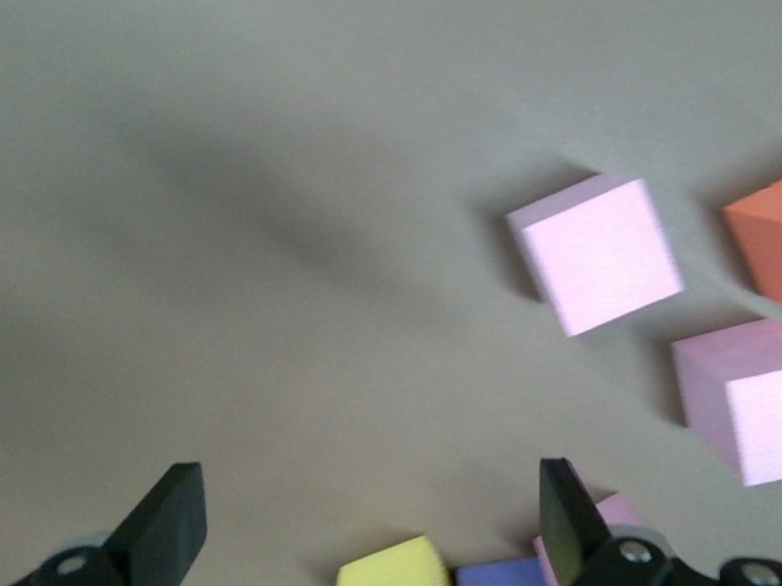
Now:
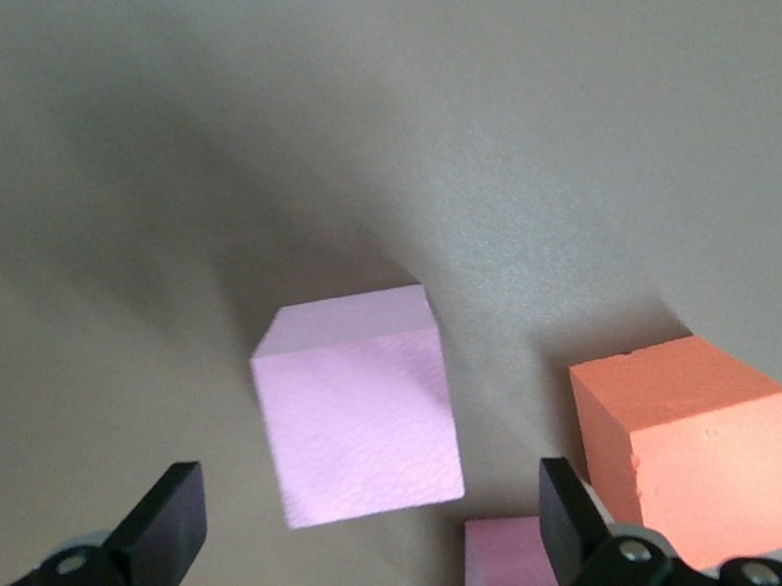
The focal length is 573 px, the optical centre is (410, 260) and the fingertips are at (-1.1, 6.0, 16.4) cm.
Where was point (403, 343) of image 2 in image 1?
[617, 194]
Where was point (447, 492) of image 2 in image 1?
[668, 290]
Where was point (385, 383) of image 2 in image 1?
[611, 224]
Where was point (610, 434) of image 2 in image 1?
[768, 236]
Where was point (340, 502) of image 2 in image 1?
[598, 312]
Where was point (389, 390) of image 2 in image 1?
[615, 229]
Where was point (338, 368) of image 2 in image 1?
[579, 222]
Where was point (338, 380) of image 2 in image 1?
[580, 229]
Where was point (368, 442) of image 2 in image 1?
[608, 267]
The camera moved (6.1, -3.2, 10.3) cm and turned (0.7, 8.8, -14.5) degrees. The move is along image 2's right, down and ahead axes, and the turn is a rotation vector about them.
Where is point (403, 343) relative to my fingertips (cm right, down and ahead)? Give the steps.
Match in image 1: (617, 194)
Lens distortion: small
Without the rotation = (617, 194) rotated by (-0.7, -8.8, 14.5) degrees = (531, 244)
Shift in x = 531 − 403 = 128 px
Pixels from centre = 531 − 410 = 121 px
Depth = (focal length × move right − pixels from centre × move ahead) / shift = (573 × 6.1 − 121 × 10.3) / 128 = (3495.3 − 1246.3) / 128 = 2249 / 128 = 17.6 cm
Right of the camera = (x − centre x) × depth / focal length = (403 − 410) × 17.6 / 573 = -0.2 cm
Down from the camera = (y − centre y) × depth / focal length = (343 − 260) × 17.6 / 573 = 2.5 cm
From the fingertips = (right, down, depth) − fingertips = (-0.2, 2.5, 17.6) − (-1.1, 6.0, 16.4) = (0.9, -3.5, 1.2) cm
If I closed now, would that point be between the fingertips? no
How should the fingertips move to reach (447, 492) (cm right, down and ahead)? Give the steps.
Match in image 1: (668, 290)
Lens distortion: small
Without the rotation = (668, 290) rotated by (-0.7, -8.8, 14.5) degrees = (554, 345)
Shift in y = 345 − 492 = -147 px
Pixels from centre = 345 − 260 = 85 px
Depth = (focal length × move down − pixels from centre × move ahead) / shift = (573 × (-3.2) − 85 × 10.3) / (-147) = (-1833.6 − 875.5) / (-147) = -2709.1 / (-147) = 18.4 cm
Right of the camera = (x − centre x) × depth / focal length = (447 − 410) × 18.4 / 573 = 1.2 cm
Down from the camera = (y − centre y) × depth / focal length = (492 − 260) × 18.4 / 573 = 7.4 cm
From the fingertips = (right, down, depth) − fingertips = (1.2, 7.4, 18.4) − (-1.1, 6.0, 16.4) = (2.3, 1.4, 2.0) cm
If I closed now, would that point be between the fingertips? no
